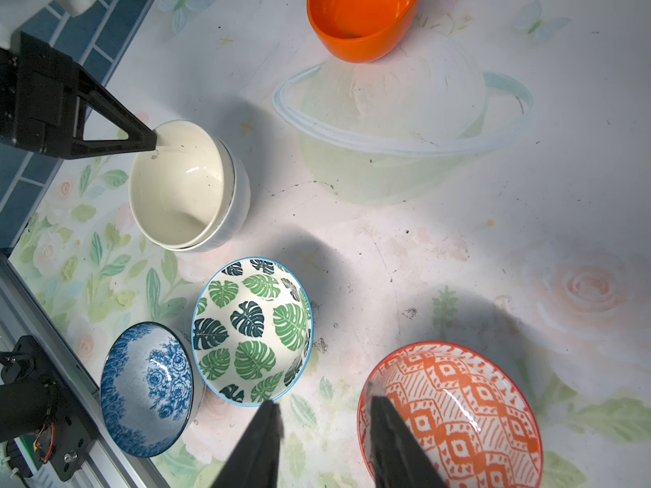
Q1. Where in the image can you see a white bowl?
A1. <238, 198>

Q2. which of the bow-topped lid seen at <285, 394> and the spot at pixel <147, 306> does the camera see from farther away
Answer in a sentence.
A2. The camera can't see the bow-topped lid from here.

